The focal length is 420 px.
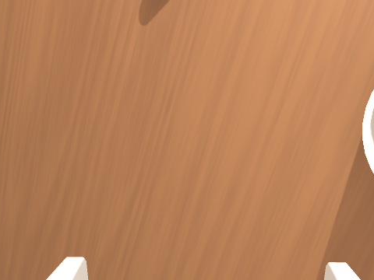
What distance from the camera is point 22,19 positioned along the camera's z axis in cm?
36.8

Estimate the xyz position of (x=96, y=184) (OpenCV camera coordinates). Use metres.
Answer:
(-0.078, 0.039, 0.362)

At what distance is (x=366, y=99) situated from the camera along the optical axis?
25.3 cm

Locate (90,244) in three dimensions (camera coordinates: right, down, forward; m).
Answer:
(-0.086, 0.094, 0.377)

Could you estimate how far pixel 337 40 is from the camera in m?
0.255

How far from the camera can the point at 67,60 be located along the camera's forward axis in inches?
13.90

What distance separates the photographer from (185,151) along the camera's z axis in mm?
317

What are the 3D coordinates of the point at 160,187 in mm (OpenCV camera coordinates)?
(-21, 38, 333)

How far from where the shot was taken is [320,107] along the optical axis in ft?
0.873

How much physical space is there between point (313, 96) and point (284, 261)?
0.393 ft

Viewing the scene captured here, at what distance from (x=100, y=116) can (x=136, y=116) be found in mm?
35

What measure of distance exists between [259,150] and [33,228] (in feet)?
0.798

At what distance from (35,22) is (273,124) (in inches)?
8.84

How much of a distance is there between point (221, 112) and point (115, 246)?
0.157 m

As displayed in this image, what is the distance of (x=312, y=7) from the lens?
0.258 meters

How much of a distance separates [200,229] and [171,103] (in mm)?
100

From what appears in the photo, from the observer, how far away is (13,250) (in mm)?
426

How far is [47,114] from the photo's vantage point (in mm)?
374
